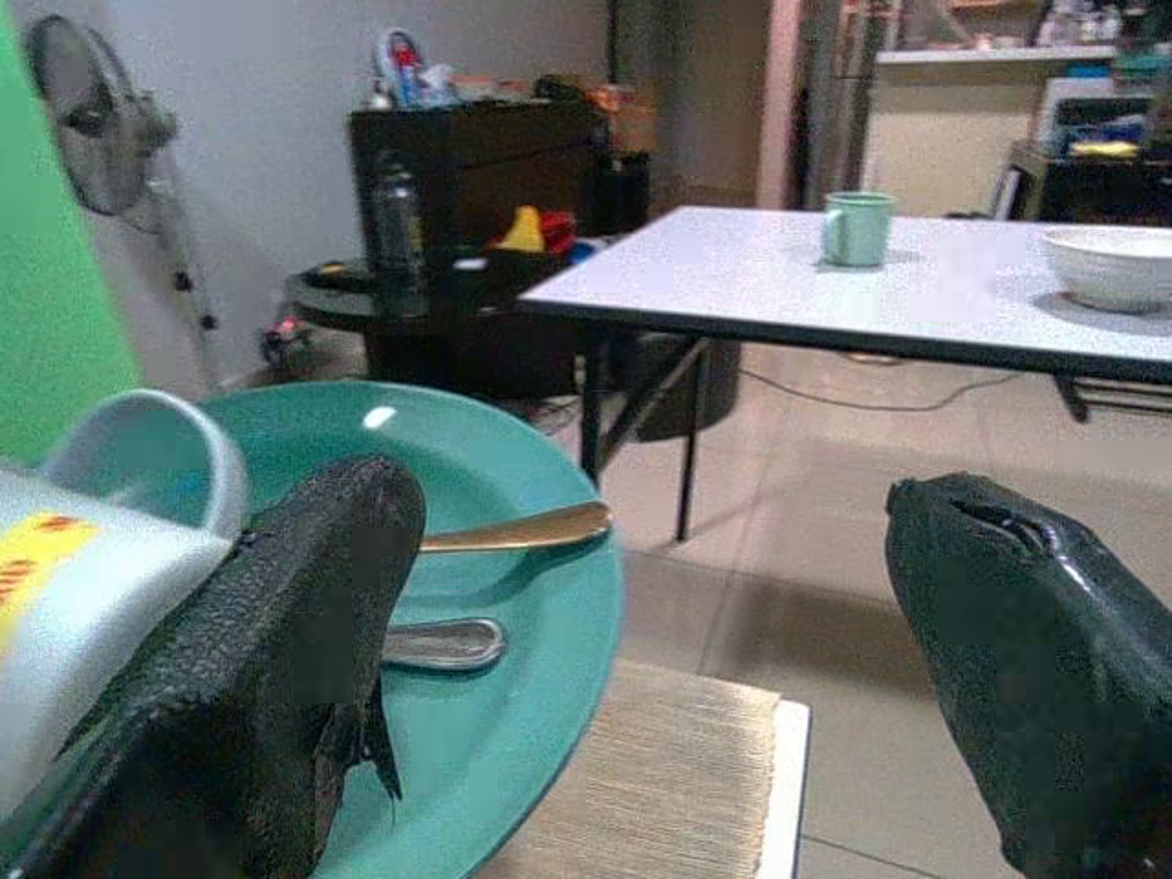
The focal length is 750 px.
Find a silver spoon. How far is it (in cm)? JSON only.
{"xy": [442, 641], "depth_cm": 18.7}
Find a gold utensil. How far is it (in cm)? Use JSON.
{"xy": [515, 528], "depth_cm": 20.3}
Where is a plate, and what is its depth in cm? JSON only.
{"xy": [504, 735], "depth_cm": 15.8}
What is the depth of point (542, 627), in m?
0.184
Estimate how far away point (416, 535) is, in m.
0.101
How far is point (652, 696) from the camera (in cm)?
25.7
